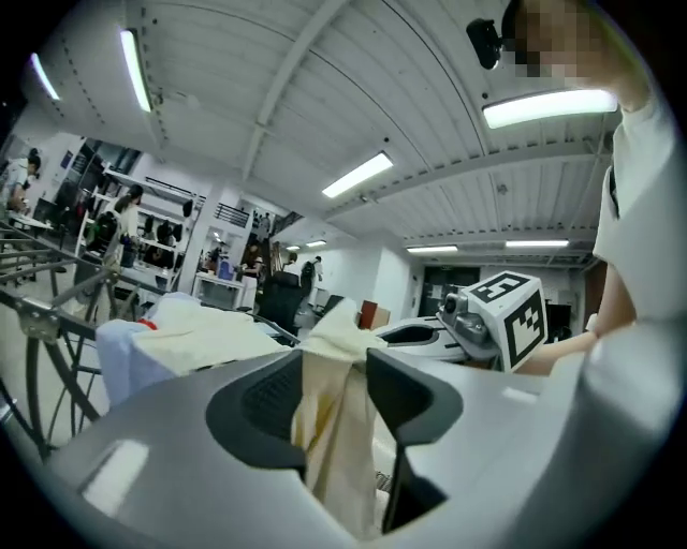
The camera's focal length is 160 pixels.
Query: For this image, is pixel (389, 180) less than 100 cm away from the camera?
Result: no
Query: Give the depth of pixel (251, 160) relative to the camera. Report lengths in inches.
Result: 84.5
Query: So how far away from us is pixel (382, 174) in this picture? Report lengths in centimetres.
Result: 220.1
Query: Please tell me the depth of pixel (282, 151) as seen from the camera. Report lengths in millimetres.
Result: 2131
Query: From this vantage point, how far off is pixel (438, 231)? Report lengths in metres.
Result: 3.333
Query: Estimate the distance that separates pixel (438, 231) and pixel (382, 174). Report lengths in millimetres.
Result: 2079
